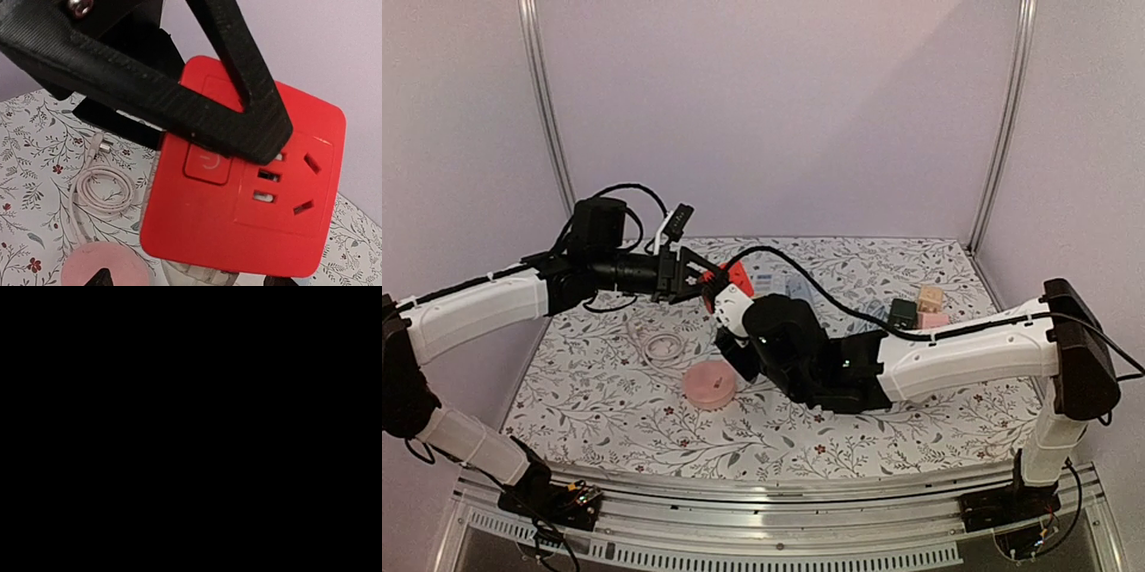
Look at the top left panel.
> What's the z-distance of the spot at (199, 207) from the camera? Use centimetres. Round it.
7
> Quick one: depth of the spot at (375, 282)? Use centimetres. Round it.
38
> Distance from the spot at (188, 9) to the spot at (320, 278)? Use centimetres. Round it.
70
